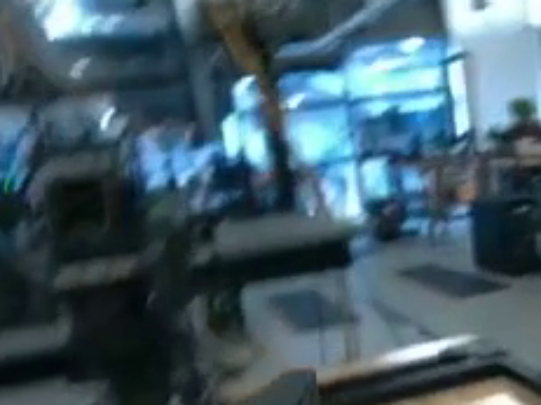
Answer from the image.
[request] Depth to the spot at pixel <144, 335>, please. [m] Number only.
[reply] 0.7
[request] From the camera, how far is the spot at pixel <446, 76>, in m? Number only.
[reply] 5.0
[request] Kindly provide the distance between the spot at pixel <307, 338> and the spot at pixel <144, 335>. [m] Number only.
[reply] 2.9
[request] Is the separation between the spot at pixel <481, 209> and the camera under 3.4 m? True or false?
[reply] False.
[request] Judging from the image, how far is the spot at pixel <446, 76> from the spot at pixel <485, 249>, in m? Number only.
[reply] 1.2
[request] How far would I have to move to get from the spot at pixel <258, 328> to the spot at pixel <509, 204> in a straight line, in m? Number only.
[reply] 1.7
[request] what is distance of the spot at pixel <307, 338> to the camera
[m] Number only.
[reply] 3.6
